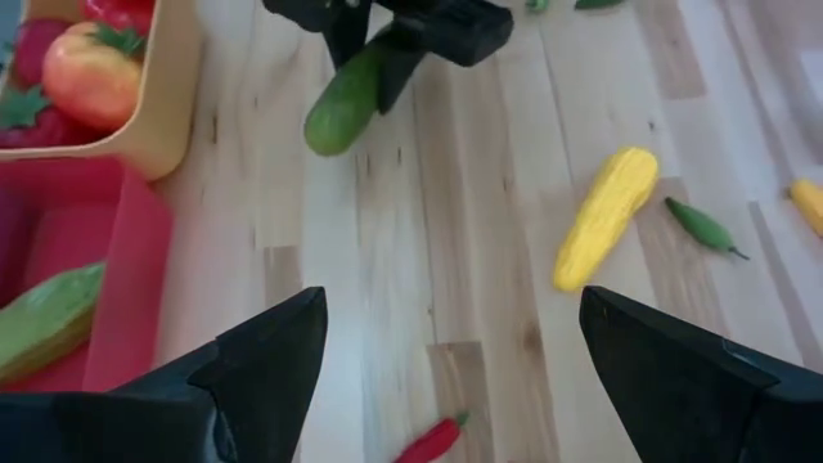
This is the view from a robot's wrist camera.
Operator: If you removed whichever of the red tomato at 93,72 or the green vegetable at 701,225 is further right in the image, which would remain?
Robot: the red tomato
Operator: In a right-to-left scan of the image, is the yellow bin at 149,143 met after or before the midpoint?
Robot: after
Operator: Swinging the camera left or right: which one points it more at the yellow bin at 149,143?
Robot: left
Operator: To help a person at the camera spot the red tomato at 93,72, should I tell them it's right or left of the small red chili at 432,444?
Robot: left
Operator: Is a right pan the correct fix for the green vegetable at 701,225 being off-centre?
Robot: yes
